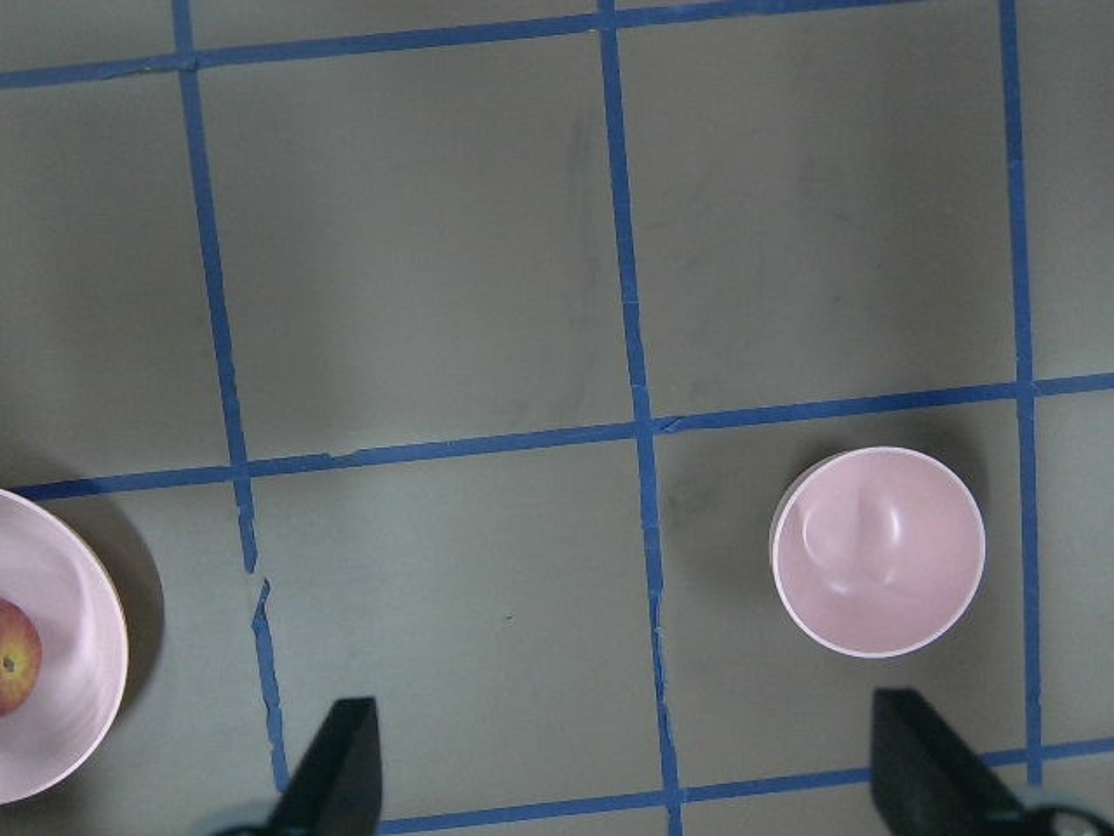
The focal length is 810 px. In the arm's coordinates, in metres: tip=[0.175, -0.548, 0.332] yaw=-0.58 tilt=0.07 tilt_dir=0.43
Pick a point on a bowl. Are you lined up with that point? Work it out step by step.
Bowl: at (878, 551)
Going straight down, the gripper lands at: (564, 491)
Offset right in the image ≈ 0.194 m
Offset up in the image ≈ -0.042 m
Image right, in the arm's axes = (cos(yaw), sin(yaw)) = (cos(-0.58), sin(-0.58)) = (0.836, -0.548)
Image up, in the arm's axes = (-sin(yaw), cos(yaw)) = (0.548, 0.836)
Move = offset right × image right + offset up × image up = 0.194 × (0.836, -0.548) + (-0.042) × (0.548, 0.836) = (0.139, -0.141) m
Goal = tip + move = (0.175, -0.548) + (0.139, -0.141) = (0.314, -0.689) m
Distance to move = √(0.139² + (-0.141)²) = 0.198 m
Lined up (within 0.02 m)? 0.198 ≥ 0.02, so no
